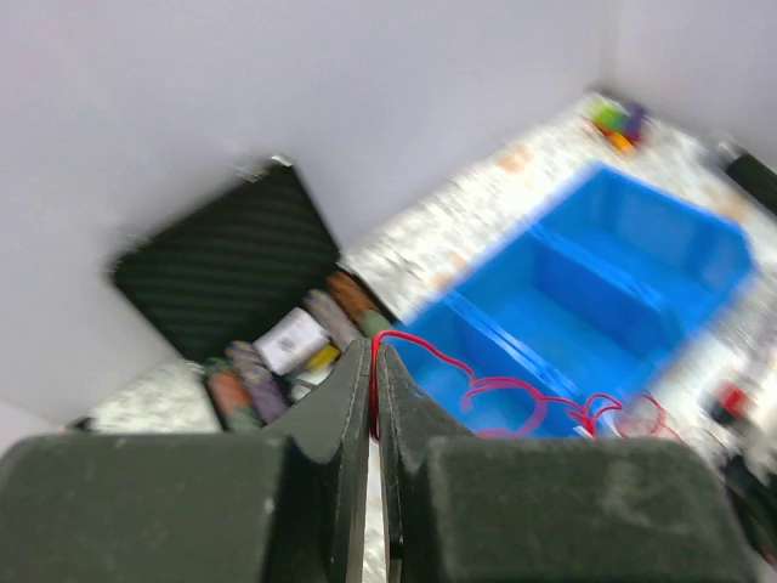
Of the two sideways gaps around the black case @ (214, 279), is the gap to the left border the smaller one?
yes
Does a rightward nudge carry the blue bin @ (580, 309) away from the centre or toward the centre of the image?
away from the centre
